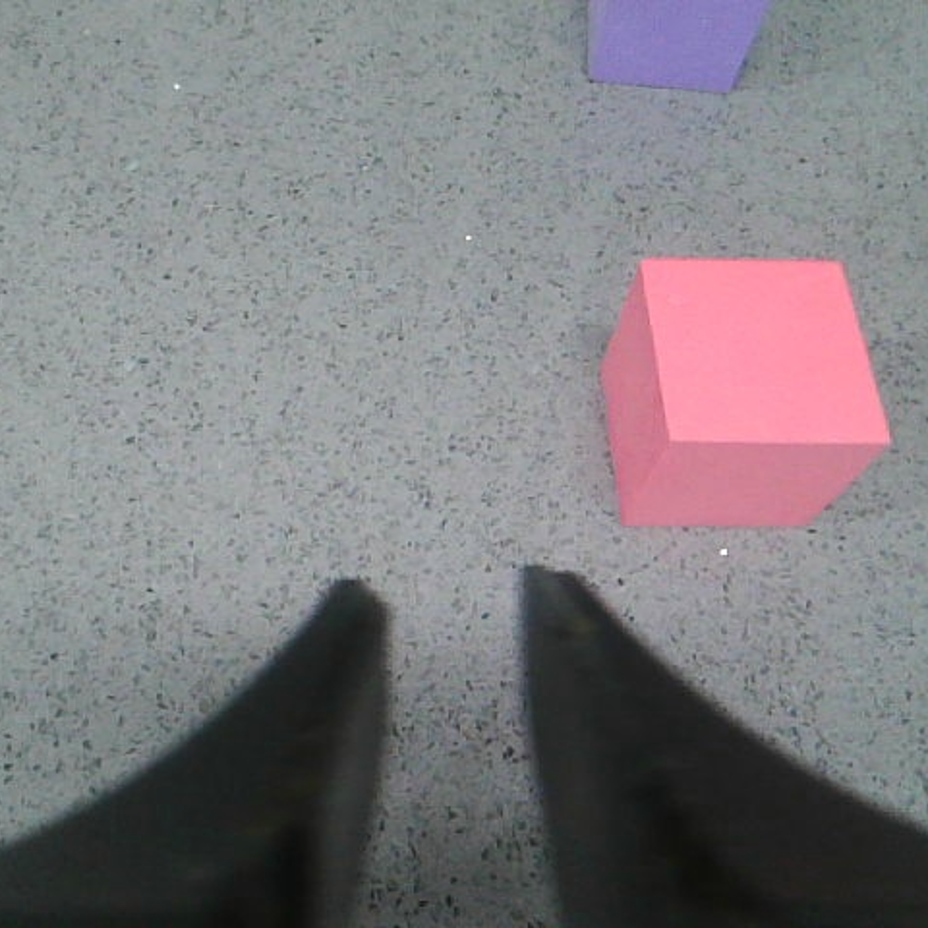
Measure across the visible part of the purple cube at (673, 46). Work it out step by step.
True size ≈ 6.5 cm
Edge pixels: (586, 46), (751, 46)
Size in pixels = 751 − 586 = 165 px
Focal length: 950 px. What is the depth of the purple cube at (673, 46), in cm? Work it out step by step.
Distance from the camera = focal length × true size ÷ size in pixels = 950 × 6.5 ÷ 165 = 37.4 cm
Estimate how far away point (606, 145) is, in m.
0.379
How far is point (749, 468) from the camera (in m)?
0.263
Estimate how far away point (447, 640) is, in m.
0.278
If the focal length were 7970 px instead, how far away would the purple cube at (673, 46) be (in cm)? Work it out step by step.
Distance from the camera = focal length × true size ÷ size in pixels = 7970 × 6.5 ÷ 165 = 314.0 cm
